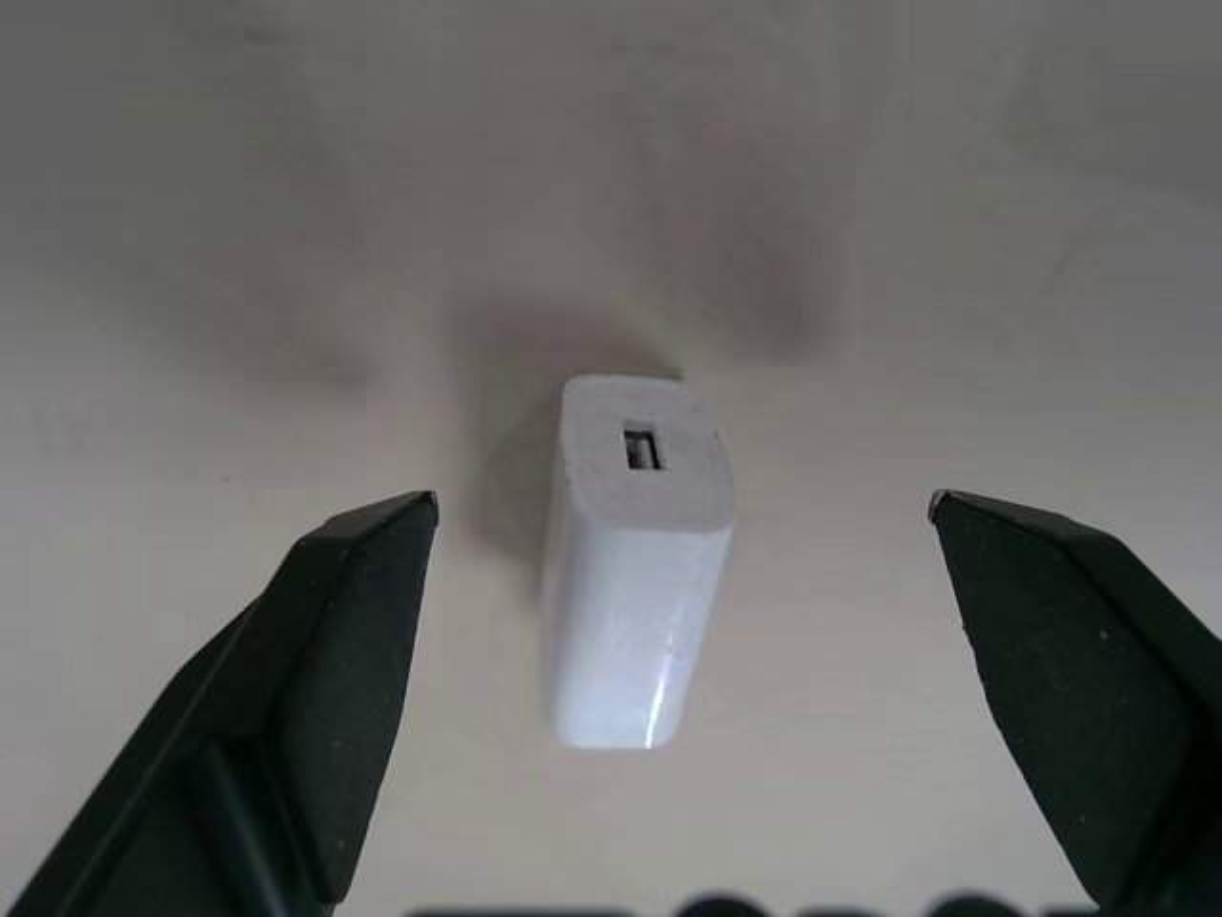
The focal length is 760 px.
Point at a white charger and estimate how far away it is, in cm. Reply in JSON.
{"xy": [642, 486], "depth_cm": 10.4}
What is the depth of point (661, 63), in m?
0.097
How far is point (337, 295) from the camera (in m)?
0.113
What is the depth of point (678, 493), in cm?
10.4
